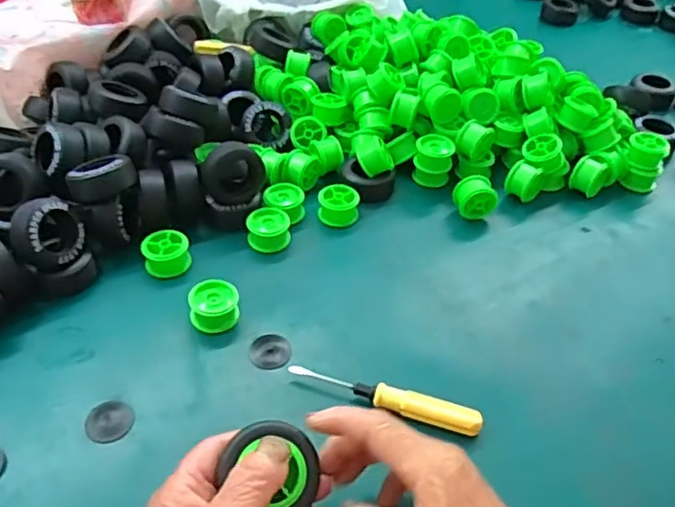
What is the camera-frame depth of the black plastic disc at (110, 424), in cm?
38.0
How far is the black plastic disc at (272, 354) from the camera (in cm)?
42.6
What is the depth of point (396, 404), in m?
0.386
